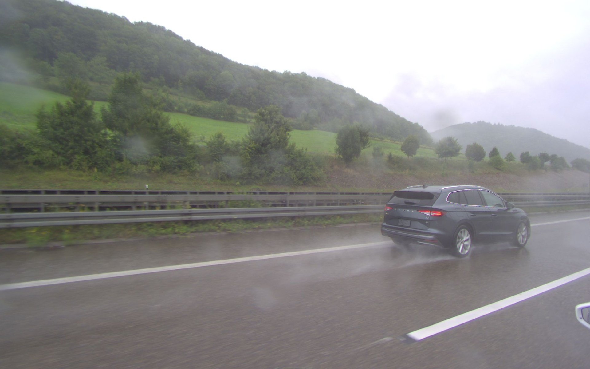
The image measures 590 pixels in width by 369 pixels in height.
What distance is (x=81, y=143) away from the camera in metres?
28.3

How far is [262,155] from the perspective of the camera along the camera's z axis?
36.1 m

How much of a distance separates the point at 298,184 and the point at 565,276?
107 feet

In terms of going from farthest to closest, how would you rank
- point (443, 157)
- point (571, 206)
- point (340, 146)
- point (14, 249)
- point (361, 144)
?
point (443, 157) > point (361, 144) > point (340, 146) > point (571, 206) > point (14, 249)

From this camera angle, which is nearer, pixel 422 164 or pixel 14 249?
pixel 14 249

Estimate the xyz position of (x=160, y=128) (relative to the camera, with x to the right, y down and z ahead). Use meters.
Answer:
(-14.05, -5.73, 31.05)

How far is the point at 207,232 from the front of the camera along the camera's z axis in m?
9.19

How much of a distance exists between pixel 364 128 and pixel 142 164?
35.4 meters

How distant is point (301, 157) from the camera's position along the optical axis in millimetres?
38583

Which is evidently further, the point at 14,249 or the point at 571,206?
the point at 571,206

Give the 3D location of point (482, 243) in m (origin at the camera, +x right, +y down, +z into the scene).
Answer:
(4.53, 1.34, 7.41)

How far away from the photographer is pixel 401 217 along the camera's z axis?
563 centimetres

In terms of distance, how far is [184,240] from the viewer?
29.5 feet

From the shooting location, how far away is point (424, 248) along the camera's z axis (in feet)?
19.1

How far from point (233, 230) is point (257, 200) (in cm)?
145

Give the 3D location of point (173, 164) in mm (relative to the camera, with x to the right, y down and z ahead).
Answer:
(-13235, -2267, 32349)

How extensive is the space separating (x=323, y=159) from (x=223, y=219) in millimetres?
37969

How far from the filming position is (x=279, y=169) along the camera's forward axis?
3630cm

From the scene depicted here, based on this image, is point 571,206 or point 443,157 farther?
point 443,157

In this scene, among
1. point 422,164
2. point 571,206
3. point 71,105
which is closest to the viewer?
point 571,206

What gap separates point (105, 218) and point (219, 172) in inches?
994

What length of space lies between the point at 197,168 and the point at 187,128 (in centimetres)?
456

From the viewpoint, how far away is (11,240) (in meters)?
7.07
